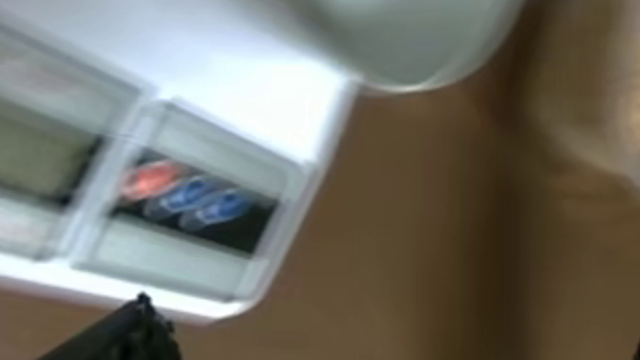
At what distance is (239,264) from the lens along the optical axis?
25.6 cm

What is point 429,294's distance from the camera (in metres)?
0.375

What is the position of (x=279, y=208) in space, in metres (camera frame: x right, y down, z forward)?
(-0.014, 0.010, 0.260)

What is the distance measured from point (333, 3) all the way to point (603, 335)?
0.457 meters

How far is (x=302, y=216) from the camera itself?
0.973 feet

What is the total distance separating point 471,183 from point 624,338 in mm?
326

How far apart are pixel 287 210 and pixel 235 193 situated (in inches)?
1.00

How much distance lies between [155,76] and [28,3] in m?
0.042

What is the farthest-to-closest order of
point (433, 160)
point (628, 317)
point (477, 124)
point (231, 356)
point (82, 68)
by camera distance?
point (628, 317), point (477, 124), point (433, 160), point (231, 356), point (82, 68)

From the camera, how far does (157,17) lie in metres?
0.206

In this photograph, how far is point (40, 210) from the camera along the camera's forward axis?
20.4cm

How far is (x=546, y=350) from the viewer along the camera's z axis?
493 millimetres

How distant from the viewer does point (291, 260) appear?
0.298 m

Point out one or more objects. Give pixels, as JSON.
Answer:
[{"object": "tub", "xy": [636, 95]}]

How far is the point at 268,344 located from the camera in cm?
29.8

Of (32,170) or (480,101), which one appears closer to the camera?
(32,170)

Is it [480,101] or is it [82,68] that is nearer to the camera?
[82,68]

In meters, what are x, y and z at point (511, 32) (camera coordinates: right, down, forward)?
(0.113, -0.087, 0.385)
